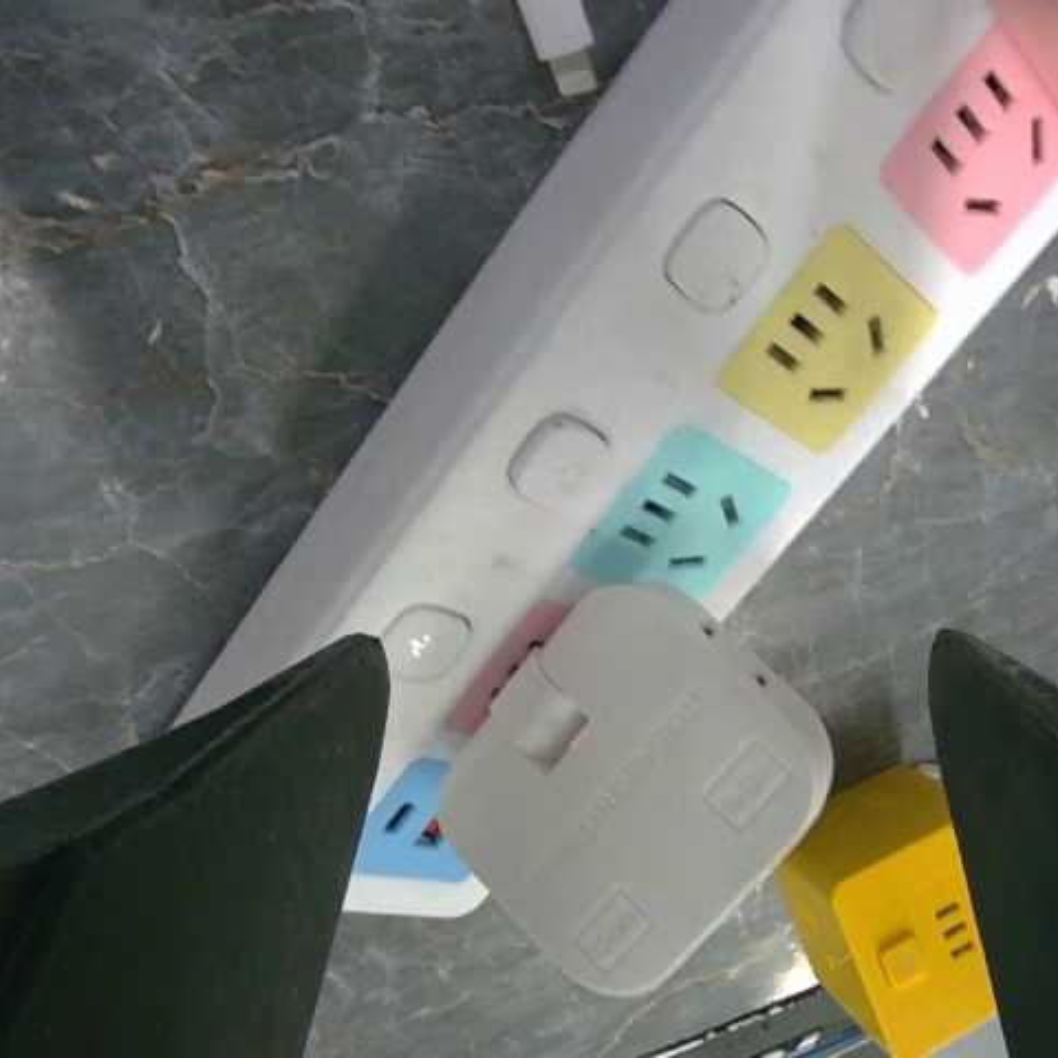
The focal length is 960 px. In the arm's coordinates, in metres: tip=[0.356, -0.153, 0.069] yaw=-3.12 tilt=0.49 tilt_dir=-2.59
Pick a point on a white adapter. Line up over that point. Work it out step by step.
White adapter: at (640, 776)
Where the gripper would land: (583, 543)
Offset right in the picture ≈ -0.003 m
Offset up in the picture ≈ -0.030 m
Picture right, in the arm's axes = (cos(yaw), sin(yaw)) = (cos(-3.12), sin(-3.12)) = (-1.000, -0.022)
Picture up, in the arm's axes = (-sin(yaw), cos(yaw)) = (0.022, -1.000)
Move = offset right × picture right + offset up × picture up = -0.003 × (-1.000, -0.022) + (-0.030) × (0.022, -1.000) = (0.002, 0.030) m
Goal = tip + move = (0.356, -0.153) + (0.002, 0.030) = (0.358, -0.123) m
Length of the move = √(0.002² + 0.030²) = 0.030 m
Already lined up (within 0.02 m)? 0.030 ≥ 0.02, so no
